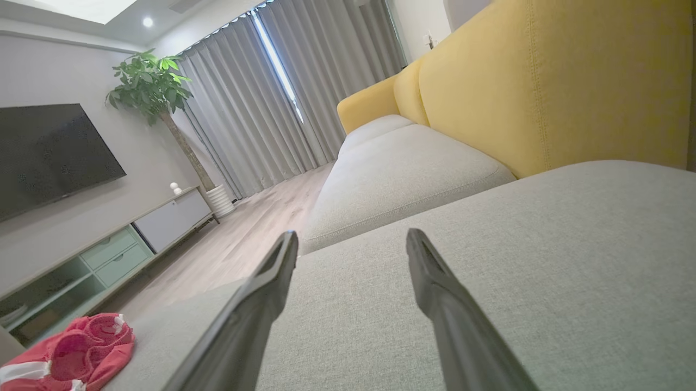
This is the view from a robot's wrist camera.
Q: Let me know the depth of the garment at <70, 347>. In feet, please.
A: Close to 1.3 ft.
Q: Which is further into the scene, the point at <432, 169> or the point at <329, 45>?
A: I'd go with the point at <329, 45>.
Q: Depth ordering question: the point at <560, 101> in front of the point at <336, 155> relative to the camera?
A: Yes
Q: distance from the point at <432, 169> to the garment at <70, 347> in feet?
A: Straight line: 2.6 ft.
